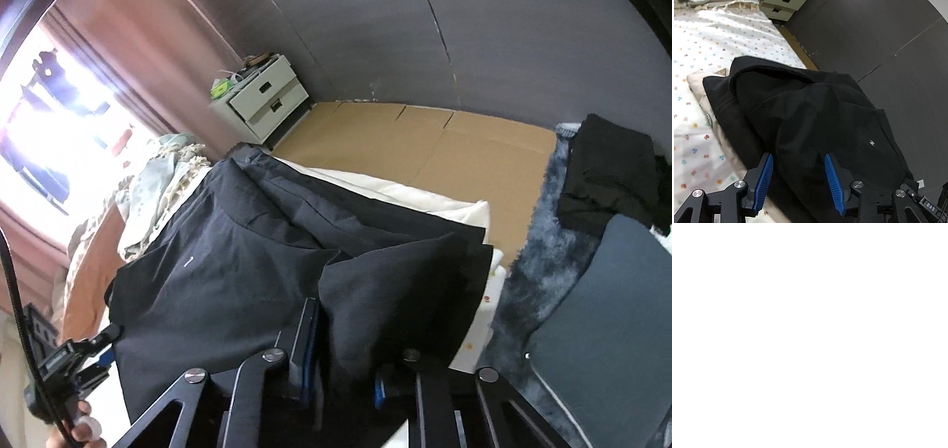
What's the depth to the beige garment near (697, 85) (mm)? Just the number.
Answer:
166
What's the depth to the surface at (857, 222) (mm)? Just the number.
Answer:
50
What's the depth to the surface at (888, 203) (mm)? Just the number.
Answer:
62
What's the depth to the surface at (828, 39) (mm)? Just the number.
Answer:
1106
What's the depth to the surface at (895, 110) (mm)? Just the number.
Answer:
954
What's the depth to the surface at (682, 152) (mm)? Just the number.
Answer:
124
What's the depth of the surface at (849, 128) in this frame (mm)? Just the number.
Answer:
184
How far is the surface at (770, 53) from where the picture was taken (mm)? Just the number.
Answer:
316
